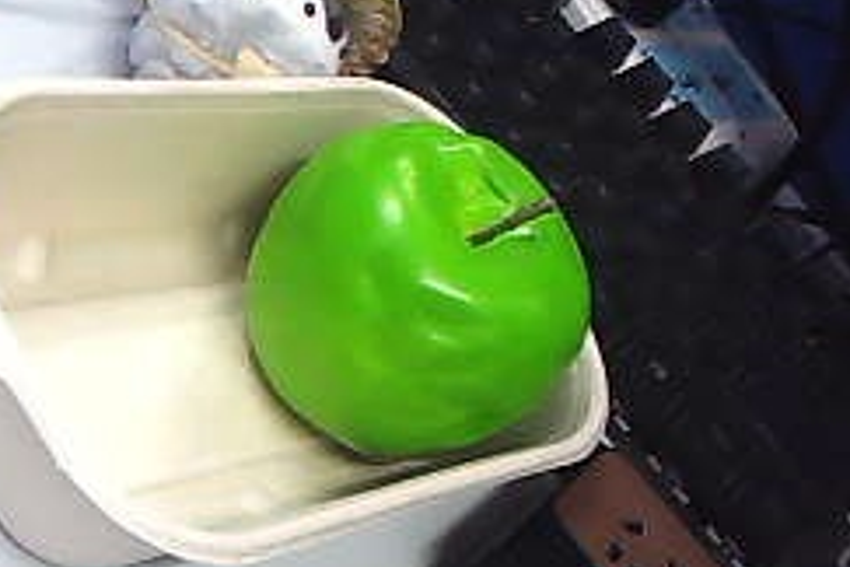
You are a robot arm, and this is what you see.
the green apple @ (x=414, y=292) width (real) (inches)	3.2
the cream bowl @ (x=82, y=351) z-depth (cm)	37.6
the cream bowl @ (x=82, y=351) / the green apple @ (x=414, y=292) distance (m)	0.079
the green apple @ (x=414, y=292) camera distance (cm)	36.2
